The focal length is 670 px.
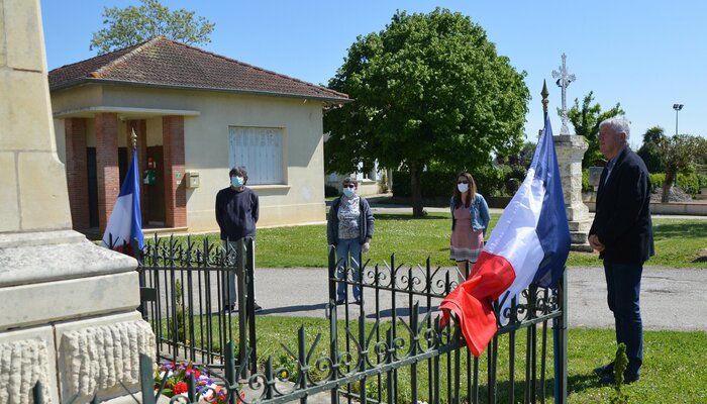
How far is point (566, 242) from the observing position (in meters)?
4.12

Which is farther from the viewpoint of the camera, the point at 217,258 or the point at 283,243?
the point at 283,243

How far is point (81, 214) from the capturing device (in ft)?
66.2

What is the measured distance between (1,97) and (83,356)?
1.21 meters

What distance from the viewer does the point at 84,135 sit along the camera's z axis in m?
20.2

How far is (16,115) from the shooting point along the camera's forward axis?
303cm

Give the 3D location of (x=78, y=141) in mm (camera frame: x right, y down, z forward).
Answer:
(-8267, -1805, 20016)

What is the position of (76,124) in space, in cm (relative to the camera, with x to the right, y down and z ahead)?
(-828, -231, 1989)

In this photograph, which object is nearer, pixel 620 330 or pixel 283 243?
pixel 620 330

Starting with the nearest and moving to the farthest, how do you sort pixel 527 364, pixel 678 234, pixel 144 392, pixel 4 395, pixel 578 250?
pixel 144 392
pixel 4 395
pixel 527 364
pixel 578 250
pixel 678 234

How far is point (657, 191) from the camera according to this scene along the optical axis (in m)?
39.0

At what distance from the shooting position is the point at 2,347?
8.80 feet

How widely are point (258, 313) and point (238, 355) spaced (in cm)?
250

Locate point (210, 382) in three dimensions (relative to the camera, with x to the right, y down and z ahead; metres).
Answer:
(-1.08, 1.37, 5.05)

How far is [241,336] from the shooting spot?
585 cm

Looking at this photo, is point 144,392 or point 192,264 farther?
point 192,264

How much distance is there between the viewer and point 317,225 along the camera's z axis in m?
21.8

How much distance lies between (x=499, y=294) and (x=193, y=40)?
5206cm

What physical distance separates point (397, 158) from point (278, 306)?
18.5m

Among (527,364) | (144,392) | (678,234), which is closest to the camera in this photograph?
(144,392)

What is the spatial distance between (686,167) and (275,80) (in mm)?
25780

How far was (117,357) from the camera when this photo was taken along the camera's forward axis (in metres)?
3.04

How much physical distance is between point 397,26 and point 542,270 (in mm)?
27200
